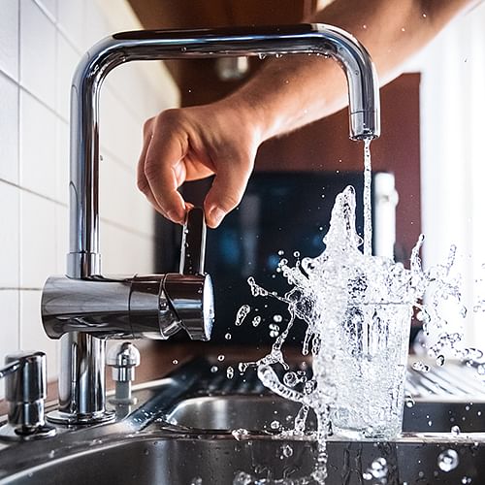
**What's the curved faucet spout's width?
Options: 16.5 cm | 24.8 cm | 10.9 cm | 37.3 cm**
24.8 cm

**Do you know how wide the clear glass tumbler is?
Options: 16.6 cm | 75.0 cm | 7.8 cm | 35.3 cm**
7.8 cm

**the depth at the curved faucet spout?
Options: 103.4 cm | 71.9 cm**
103.4 cm

**Please tell me how long the clear glass tumbler is.
Options: 3.1 cm | 5.9 cm | 11.6 cm**
11.6 cm

**Actual length of the chrome faucet body, please.
Options: 11.7 cm | 63.6 cm | 20.6 cm | 36.2 cm**
36.2 cm

**What is the distance between the clear glass tumbler seen at (370, 371) and the chrome faucet body seen at (156, 292), measured point to point?
Options: 44.5 cm | 95.2 cm | 20.8 cm**
20.8 cm

